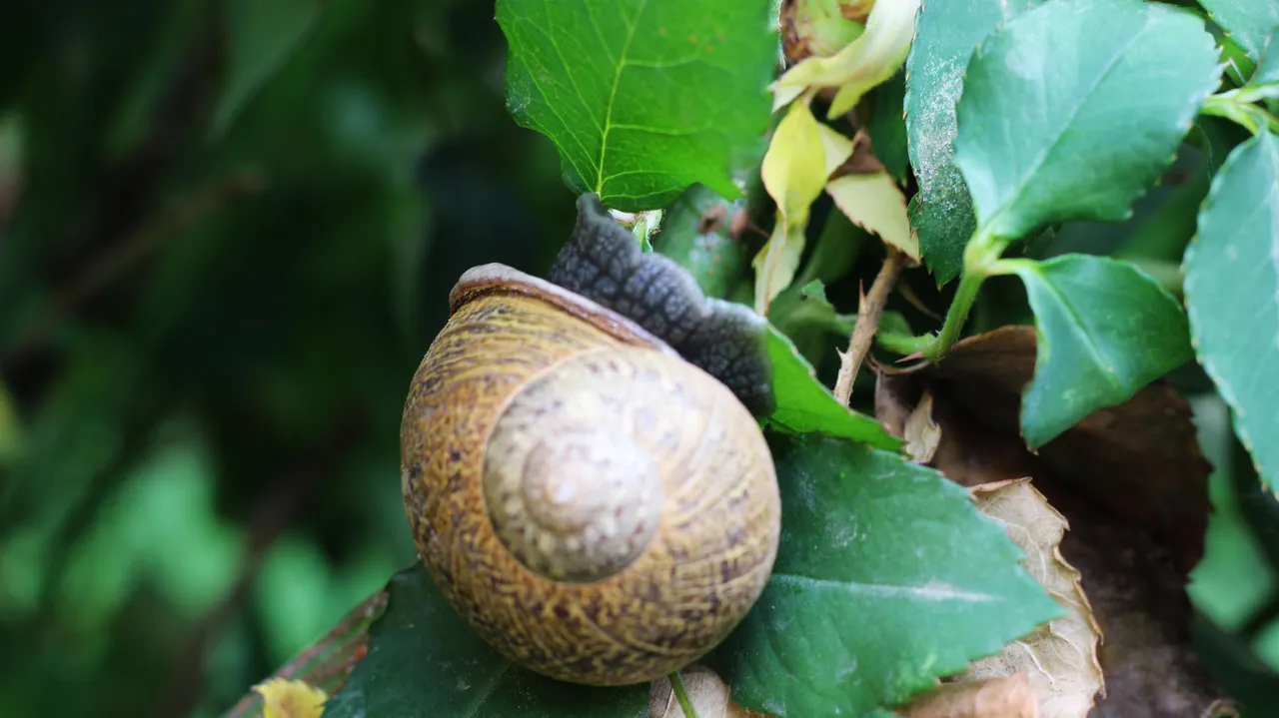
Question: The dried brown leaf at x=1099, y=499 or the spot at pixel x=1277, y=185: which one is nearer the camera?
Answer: Should be the spot at pixel x=1277, y=185.

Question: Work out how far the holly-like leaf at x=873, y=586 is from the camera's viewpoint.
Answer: Its depth is about 9.4 cm.

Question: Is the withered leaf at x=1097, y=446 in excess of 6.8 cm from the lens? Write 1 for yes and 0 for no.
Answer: 1

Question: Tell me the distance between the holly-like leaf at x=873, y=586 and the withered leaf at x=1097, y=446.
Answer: Around 2.9 cm.

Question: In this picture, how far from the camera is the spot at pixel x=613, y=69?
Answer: The spot at pixel x=613, y=69 sits about 9.3 cm away.

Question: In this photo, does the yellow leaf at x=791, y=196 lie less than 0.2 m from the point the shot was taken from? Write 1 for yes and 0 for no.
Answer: 1

